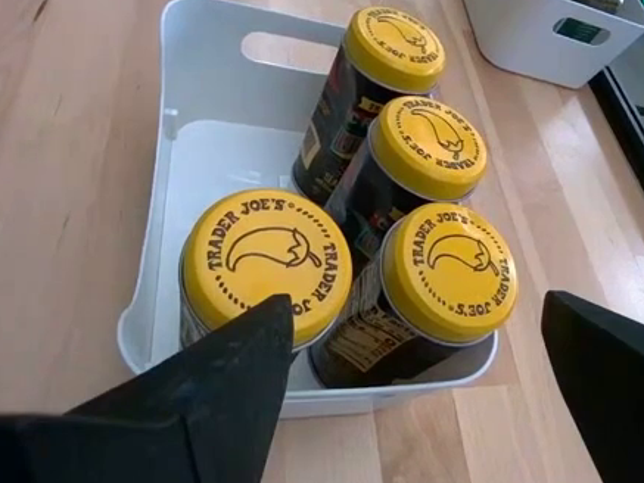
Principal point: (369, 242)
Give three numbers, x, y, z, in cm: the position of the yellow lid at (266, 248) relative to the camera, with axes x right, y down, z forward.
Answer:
(-3.0, 0.2, 13.9)
